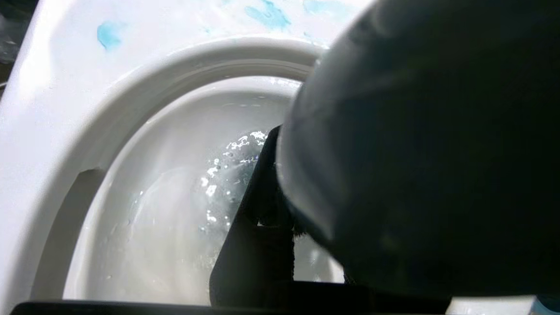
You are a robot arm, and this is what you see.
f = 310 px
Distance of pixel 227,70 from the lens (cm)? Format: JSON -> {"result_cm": 24.8}
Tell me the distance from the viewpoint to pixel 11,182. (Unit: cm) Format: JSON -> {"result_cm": 20.1}
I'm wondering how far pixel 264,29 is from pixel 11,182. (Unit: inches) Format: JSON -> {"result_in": 7.6}
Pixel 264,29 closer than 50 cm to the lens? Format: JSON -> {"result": true}
